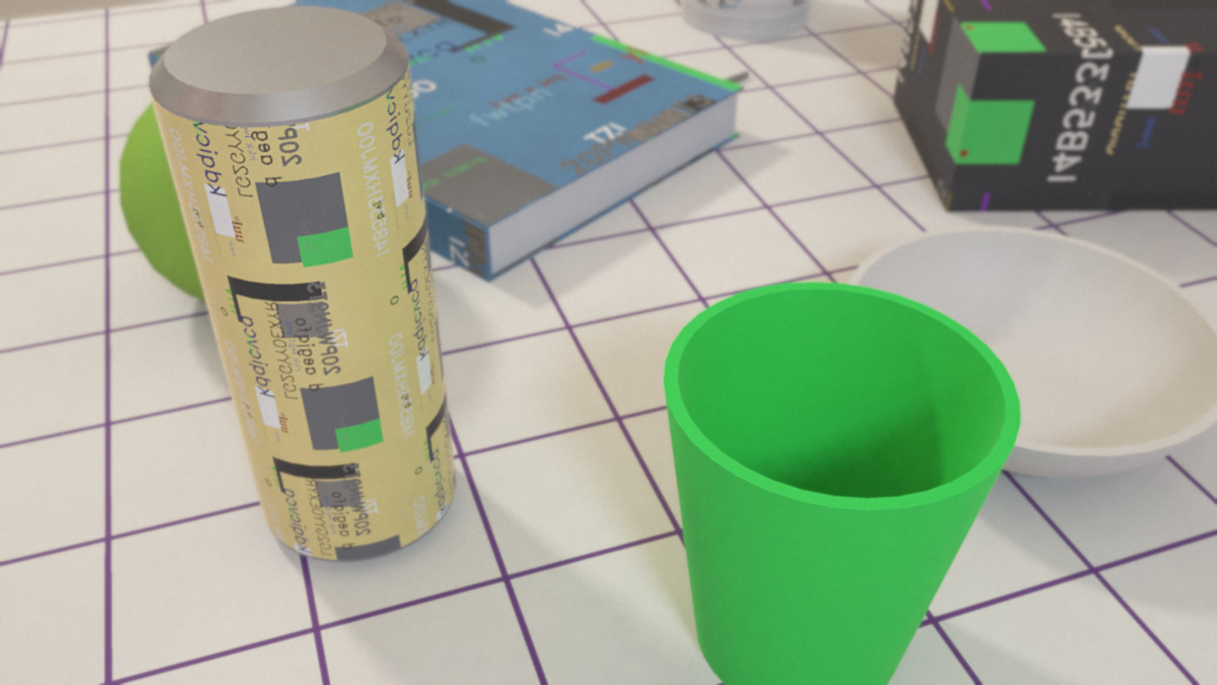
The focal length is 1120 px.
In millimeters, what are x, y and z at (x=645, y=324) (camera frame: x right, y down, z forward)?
(13, -6, 380)

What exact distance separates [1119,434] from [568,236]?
202 mm

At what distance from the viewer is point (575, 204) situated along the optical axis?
42.2 cm

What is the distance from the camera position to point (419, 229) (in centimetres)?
25.4

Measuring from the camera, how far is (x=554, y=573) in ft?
0.965

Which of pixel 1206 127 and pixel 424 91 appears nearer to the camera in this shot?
pixel 1206 127

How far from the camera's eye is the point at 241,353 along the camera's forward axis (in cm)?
25.4

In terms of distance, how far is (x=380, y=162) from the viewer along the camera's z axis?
0.761ft

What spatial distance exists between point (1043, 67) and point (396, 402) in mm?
270

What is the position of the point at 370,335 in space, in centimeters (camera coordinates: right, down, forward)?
(-5.4, -0.2, 25.2)

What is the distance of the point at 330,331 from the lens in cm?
24.7

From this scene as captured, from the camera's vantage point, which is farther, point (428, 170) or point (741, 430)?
point (428, 170)

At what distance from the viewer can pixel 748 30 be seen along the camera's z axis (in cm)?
56.8

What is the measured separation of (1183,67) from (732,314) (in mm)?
250

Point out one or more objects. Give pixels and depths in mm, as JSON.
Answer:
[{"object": "bowl", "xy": [1068, 341], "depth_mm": 363}, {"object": "can", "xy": [315, 269], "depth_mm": 236}]

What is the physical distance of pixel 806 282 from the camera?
0.848ft

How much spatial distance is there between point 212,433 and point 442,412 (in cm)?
9.0

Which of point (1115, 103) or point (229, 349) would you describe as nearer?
point (229, 349)
